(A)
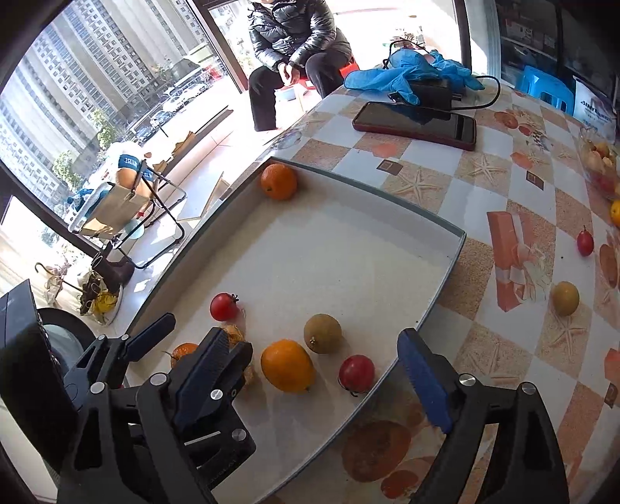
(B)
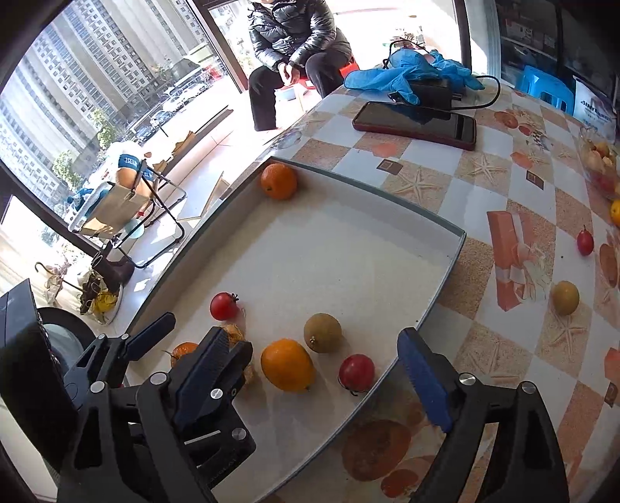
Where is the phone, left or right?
right
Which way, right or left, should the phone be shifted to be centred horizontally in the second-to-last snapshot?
left
